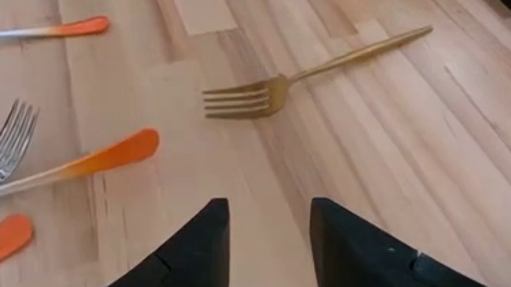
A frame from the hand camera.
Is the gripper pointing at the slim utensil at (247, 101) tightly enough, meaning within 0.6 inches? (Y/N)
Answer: N
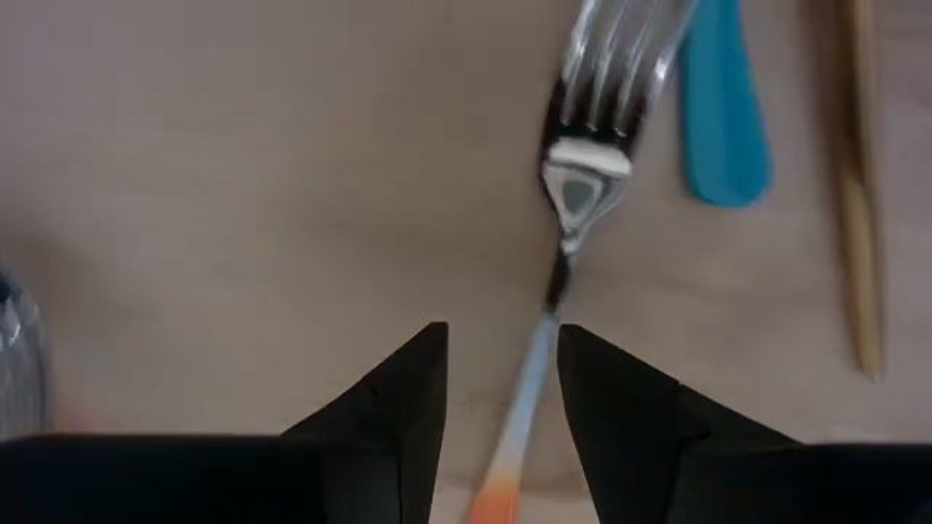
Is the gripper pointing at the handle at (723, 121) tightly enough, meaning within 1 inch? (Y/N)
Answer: N
